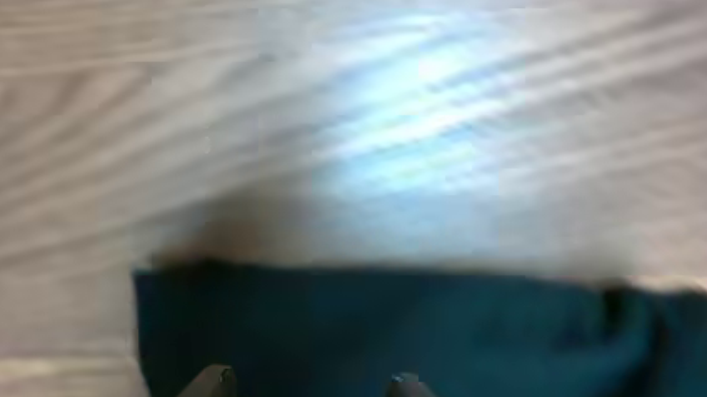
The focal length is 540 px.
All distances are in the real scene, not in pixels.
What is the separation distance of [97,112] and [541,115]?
0.20 m

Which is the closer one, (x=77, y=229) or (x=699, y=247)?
(x=77, y=229)

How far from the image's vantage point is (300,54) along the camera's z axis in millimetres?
238

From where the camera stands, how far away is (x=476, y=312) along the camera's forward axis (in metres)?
0.25

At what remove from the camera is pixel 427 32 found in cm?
24.2

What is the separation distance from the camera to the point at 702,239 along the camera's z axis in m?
0.26

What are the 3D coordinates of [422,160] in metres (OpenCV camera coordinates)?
(0.030, -0.017, 0.244)

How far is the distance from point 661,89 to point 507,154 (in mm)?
74

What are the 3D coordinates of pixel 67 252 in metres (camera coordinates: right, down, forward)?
(-0.128, 0.024, 0.233)

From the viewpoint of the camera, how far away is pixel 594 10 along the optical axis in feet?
0.81

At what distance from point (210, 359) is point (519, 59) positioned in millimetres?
192

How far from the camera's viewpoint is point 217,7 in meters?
0.23

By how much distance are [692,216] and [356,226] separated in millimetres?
152

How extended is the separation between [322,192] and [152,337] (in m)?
0.10

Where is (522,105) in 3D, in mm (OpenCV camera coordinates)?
(74, -41, 246)

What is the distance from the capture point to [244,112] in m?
0.24

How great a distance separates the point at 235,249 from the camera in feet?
0.79

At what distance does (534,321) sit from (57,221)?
8.58 inches

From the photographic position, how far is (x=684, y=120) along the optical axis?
25.2cm
